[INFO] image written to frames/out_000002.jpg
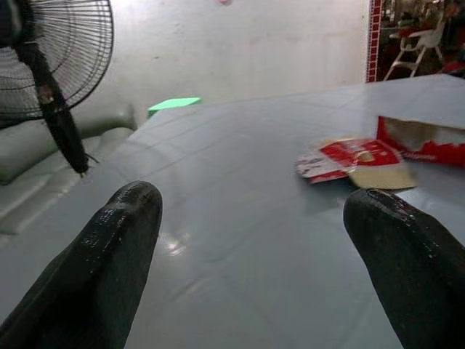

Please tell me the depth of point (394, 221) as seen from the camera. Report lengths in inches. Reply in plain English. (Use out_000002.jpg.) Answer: Point (394, 221) lies at roughly 3.0 inches from the camera.
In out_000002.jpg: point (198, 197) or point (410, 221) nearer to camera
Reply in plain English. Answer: Between point (198, 197) and point (410, 221), the one that comes first in depth is point (410, 221).
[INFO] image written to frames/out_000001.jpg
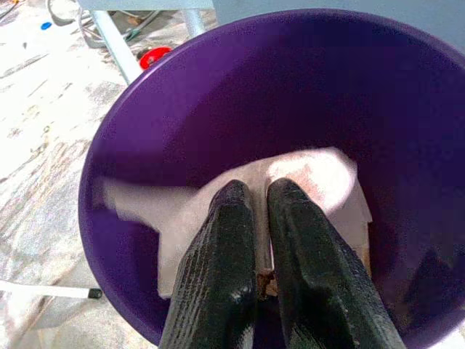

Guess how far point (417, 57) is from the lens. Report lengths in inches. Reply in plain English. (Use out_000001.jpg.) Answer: The camera is separated from point (417, 57) by 8.5 inches.
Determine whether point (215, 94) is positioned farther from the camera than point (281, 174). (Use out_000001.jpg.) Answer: Yes
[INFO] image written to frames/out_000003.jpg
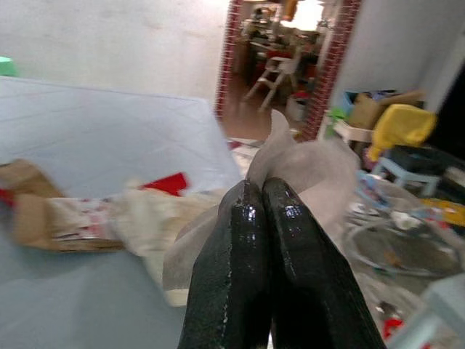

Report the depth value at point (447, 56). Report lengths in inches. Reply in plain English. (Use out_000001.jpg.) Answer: From the lens, point (447, 56) is about 7.7 inches away.
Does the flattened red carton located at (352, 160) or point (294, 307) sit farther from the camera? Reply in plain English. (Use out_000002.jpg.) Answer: As for the flattened red carton located at (352, 160) and point (294, 307), the farther away is the flattened red carton located at (352, 160).
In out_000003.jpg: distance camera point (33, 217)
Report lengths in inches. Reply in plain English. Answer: Relative to the camera, point (33, 217) sits at a depth of 10.2 inches.
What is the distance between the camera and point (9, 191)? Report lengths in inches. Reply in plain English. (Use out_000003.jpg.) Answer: The camera's distance to point (9, 191) comes out to 11.1 inches.
